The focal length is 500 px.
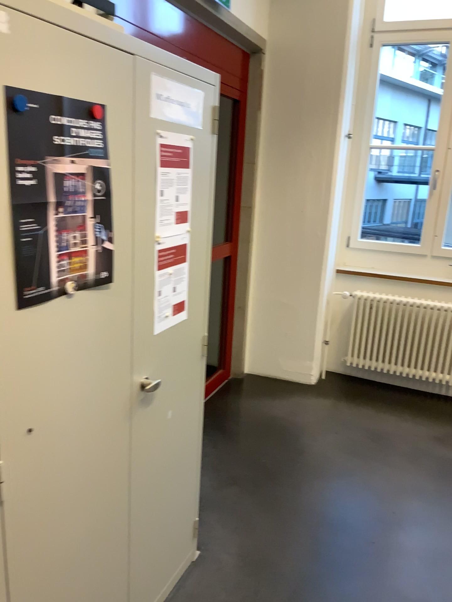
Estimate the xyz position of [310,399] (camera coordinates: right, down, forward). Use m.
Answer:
(0.63, 0.78, 3.69)

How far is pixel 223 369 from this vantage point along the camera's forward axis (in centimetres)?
386

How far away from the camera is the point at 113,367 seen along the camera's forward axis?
1.34m

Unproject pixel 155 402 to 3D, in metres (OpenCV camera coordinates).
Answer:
(-0.22, 0.34, 1.59)

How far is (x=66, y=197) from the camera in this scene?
1.08 meters

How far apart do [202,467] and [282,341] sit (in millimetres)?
1452

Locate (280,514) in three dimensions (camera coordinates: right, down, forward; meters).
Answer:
(0.26, 1.06, 2.39)

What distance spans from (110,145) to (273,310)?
2.84m

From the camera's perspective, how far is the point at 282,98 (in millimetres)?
3523

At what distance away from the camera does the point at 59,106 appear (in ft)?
3.34

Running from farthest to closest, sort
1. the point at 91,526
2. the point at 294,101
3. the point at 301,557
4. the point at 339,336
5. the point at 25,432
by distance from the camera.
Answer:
the point at 339,336, the point at 294,101, the point at 301,557, the point at 91,526, the point at 25,432

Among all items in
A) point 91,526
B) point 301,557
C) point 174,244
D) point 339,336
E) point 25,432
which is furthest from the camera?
point 339,336

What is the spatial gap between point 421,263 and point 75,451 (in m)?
3.33

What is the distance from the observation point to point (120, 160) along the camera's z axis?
3.97ft

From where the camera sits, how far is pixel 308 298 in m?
3.78

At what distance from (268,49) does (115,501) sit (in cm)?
312

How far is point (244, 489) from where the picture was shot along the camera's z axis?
2.58 m

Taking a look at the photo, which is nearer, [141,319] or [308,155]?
[141,319]

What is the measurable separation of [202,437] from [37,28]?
99.6 inches

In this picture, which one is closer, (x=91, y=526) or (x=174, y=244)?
(x=91, y=526)

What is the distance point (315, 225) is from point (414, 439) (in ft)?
5.24

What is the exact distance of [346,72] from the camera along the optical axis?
3375mm
